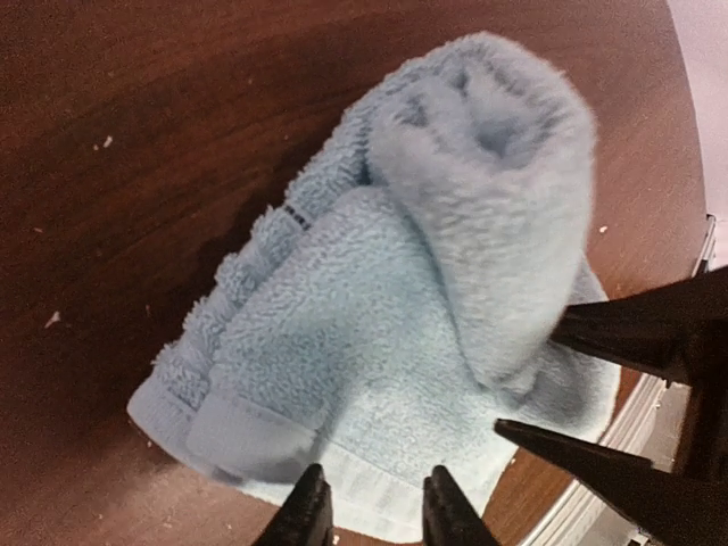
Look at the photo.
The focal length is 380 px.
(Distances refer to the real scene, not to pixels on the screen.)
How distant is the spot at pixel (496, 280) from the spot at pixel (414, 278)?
0.023 m
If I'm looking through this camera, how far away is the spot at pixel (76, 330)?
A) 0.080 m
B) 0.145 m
A
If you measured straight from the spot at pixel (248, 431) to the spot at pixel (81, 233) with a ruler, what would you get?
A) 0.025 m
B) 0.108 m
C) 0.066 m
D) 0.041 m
C
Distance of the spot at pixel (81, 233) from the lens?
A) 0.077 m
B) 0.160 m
A
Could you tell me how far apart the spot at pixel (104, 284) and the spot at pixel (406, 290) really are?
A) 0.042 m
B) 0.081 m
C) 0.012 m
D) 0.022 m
B
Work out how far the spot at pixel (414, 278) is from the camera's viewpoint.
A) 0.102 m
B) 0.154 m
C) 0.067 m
A
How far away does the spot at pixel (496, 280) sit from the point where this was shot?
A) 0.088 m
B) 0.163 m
A
